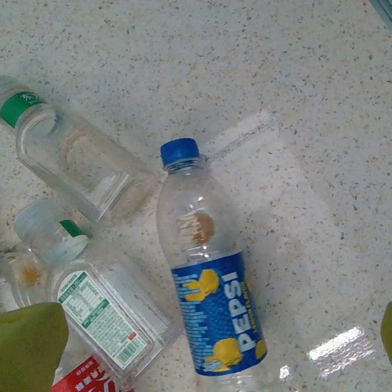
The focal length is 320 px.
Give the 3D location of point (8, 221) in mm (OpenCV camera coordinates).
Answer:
(-180, 25, 319)

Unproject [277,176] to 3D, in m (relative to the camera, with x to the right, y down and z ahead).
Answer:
(0.071, -0.017, 0.274)

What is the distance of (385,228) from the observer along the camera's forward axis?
253mm

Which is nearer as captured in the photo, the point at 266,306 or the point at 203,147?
the point at 266,306

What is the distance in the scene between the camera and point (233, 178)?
281 mm

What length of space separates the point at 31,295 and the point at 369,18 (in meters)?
0.376

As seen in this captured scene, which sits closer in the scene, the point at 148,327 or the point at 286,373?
the point at 148,327

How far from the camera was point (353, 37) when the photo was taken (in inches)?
10.64

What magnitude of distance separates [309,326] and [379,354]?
0.059m

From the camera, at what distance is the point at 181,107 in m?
0.295

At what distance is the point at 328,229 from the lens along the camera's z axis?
0.859 ft

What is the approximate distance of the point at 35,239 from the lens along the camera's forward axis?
272 mm

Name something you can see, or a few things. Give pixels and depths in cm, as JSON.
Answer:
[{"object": "green-banded bottle", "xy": [70, 151], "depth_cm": 25.6}, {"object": "white-labelled bottle", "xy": [103, 314], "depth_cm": 23.1}, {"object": "speckled table", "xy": [332, 163], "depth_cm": 26.6}, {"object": "blue-capped Pepsi bottle", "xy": [205, 286], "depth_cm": 21.9}]

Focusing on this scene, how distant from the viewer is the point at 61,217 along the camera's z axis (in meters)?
0.278

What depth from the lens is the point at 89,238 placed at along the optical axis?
0.293 meters

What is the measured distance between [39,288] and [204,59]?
0.816ft

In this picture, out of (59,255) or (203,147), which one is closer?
(59,255)

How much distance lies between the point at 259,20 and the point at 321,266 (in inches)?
8.87
